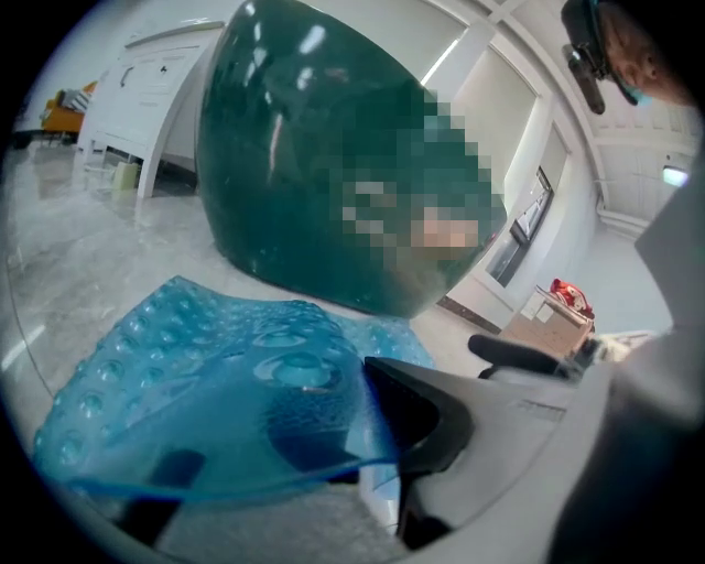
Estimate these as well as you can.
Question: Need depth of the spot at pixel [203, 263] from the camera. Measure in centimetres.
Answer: Close to 31.8 cm.

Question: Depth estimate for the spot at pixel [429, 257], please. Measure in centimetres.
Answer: The depth is 43.6 cm.

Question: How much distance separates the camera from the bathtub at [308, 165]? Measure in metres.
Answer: Depth: 0.266 m.

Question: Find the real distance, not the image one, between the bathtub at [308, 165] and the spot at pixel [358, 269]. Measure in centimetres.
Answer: Roughly 25.6 cm in a straight line.

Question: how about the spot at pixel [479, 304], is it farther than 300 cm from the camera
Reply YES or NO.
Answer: NO

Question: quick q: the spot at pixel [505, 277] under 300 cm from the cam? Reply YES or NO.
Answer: YES

